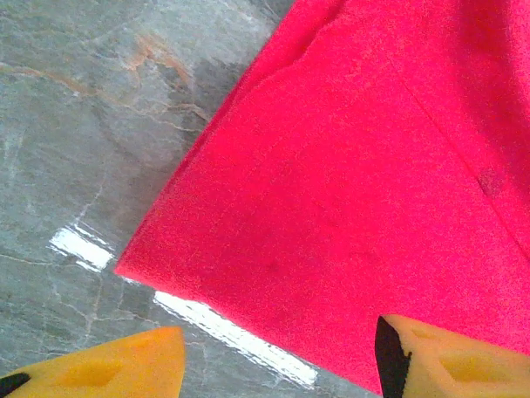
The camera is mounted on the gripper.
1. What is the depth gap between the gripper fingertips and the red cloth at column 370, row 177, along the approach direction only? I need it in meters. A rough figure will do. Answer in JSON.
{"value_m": 0.04}
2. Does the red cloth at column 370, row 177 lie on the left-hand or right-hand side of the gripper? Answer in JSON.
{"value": "right"}
